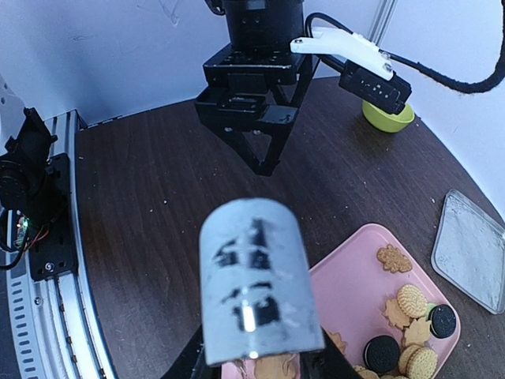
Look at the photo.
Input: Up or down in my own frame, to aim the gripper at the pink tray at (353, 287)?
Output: down
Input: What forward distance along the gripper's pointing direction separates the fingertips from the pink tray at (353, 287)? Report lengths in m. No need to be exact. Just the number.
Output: 0.16
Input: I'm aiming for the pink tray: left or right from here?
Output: right
